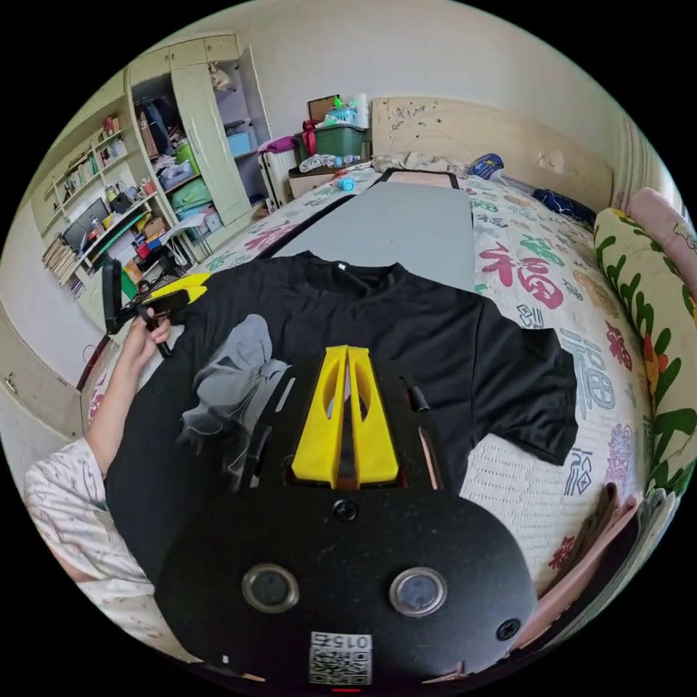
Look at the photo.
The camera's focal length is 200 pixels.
The spot at (x=406, y=240) has a depth from the camera of 22 inches.
Along the camera's viewing axis, the spot at (x=211, y=456) is 11 inches out.
Between the spot at (x=432, y=396) and the spot at (x=447, y=212), the more distant from the lens is the spot at (x=447, y=212).
Between the spot at (x=233, y=254) and the spot at (x=469, y=385), the one closer to the camera is the spot at (x=469, y=385).
The distance of the spot at (x=233, y=254) from the spot at (x=469, y=385) is about 37 inches.
The z-distance from the camera to the spot at (x=377, y=217) is 27 inches.
